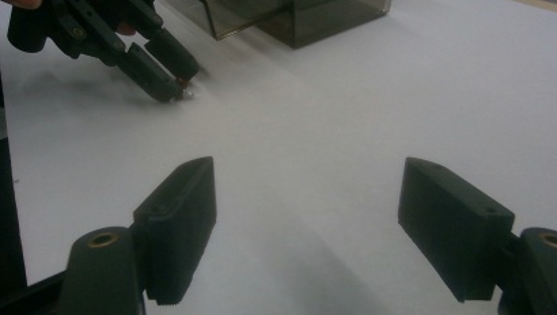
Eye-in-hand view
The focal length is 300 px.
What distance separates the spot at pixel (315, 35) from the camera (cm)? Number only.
28.3
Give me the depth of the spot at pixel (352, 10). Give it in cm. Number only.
29.0
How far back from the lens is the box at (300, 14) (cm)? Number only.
25.9
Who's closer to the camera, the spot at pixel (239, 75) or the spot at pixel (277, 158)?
spot at pixel (277, 158)
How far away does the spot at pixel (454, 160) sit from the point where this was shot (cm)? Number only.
18.0
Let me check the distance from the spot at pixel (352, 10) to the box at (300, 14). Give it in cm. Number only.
6.5
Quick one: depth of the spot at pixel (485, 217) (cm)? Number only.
6.7
